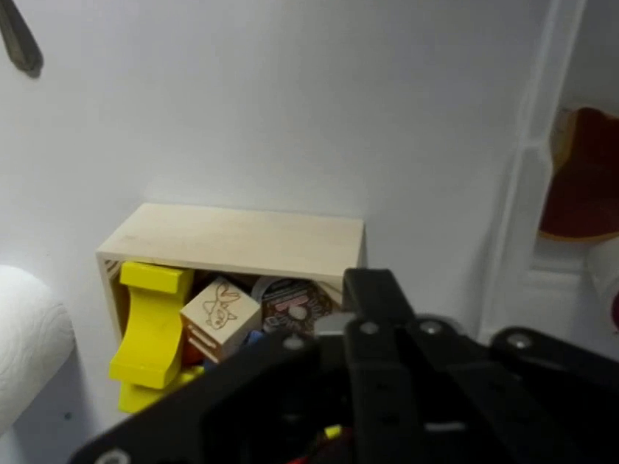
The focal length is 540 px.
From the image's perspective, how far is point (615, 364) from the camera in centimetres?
11.6

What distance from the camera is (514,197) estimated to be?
0.291 m

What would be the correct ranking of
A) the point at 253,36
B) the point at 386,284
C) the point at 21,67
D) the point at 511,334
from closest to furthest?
the point at 511,334 → the point at 386,284 → the point at 253,36 → the point at 21,67

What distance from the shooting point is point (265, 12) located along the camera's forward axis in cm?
26.4

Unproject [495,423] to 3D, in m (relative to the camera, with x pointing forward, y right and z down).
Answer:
(0.090, 0.030, 0.031)

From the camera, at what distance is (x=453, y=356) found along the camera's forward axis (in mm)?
117

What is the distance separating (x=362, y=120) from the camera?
283 millimetres

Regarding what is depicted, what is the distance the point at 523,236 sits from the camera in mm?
302

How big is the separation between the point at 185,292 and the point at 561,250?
21.2 centimetres

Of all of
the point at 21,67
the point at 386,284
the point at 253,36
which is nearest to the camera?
the point at 386,284

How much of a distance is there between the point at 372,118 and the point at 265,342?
18.7cm

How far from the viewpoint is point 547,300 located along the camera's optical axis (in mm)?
318

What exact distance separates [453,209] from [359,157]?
0.058 meters

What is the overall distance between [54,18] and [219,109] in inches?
3.93

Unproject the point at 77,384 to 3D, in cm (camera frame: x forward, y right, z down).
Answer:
(43.0, -19.1, 12.6)

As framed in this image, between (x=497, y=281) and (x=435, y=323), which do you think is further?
(x=497, y=281)

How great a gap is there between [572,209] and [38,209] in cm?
32.0

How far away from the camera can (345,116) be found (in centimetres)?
28.3

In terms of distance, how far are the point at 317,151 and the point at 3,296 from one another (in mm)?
240

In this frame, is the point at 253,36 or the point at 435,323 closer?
the point at 435,323

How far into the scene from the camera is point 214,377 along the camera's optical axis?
0.106 meters

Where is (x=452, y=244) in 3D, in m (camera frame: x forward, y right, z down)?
(0.310, 0.080, 0.007)

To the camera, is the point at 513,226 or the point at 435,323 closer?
the point at 435,323
